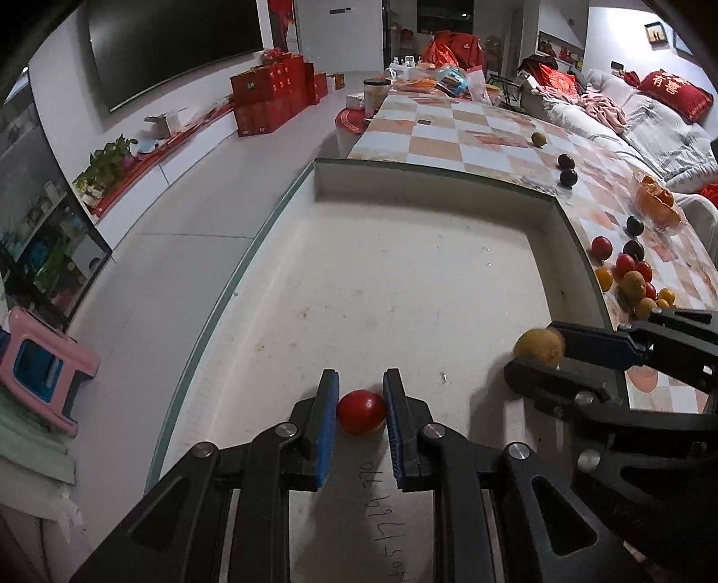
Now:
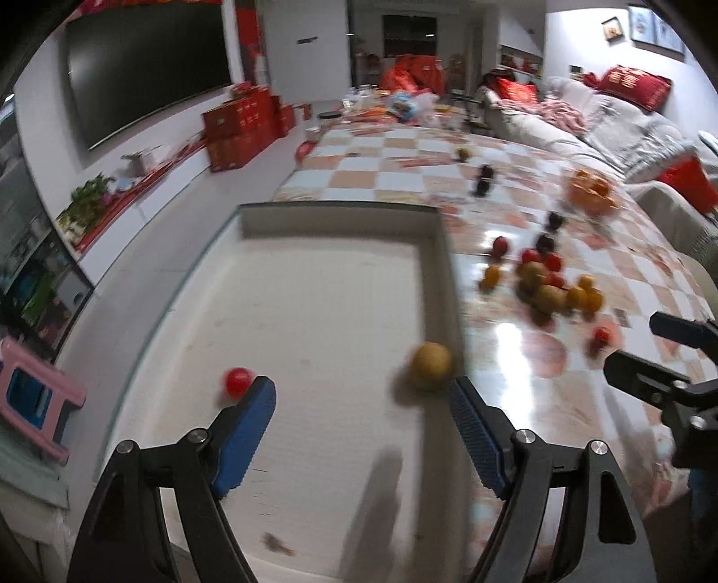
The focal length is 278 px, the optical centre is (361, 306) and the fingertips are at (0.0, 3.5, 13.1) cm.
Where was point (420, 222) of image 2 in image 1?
[529, 207]
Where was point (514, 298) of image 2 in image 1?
[617, 305]
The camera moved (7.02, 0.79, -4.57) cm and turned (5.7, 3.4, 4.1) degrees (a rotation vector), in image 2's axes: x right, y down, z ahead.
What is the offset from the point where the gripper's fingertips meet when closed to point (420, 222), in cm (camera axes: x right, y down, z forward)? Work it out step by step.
In image 1: (529, 207)
Lens distortion: too large to triangulate
Depth by eye ≈ 25.1 cm
Right of the camera ≈ 5.6 cm
Down from the camera ≈ -8.1 cm
From the fingertips = (right, down, depth) - fingertips = (5.6, -8.1, 25.1) - (0.0, 3.5, 13.1) = (5.6, -11.6, 12.0) cm
Is that point where the fingertips would close? no
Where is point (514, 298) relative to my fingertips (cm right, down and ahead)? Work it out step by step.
In image 1: (617, 305)
Lens distortion: too large to triangulate
Depth by eye ≈ 21.4 cm
Right of the camera ≈ 13.2 cm
Down from the camera ≈ -0.8 cm
From the fingertips = (right, down, depth) - fingertips = (13.2, -0.8, 21.4) - (0.0, 3.5, 13.1) = (13.2, -4.3, 8.3) cm
Is that point where the fingertips would close? no
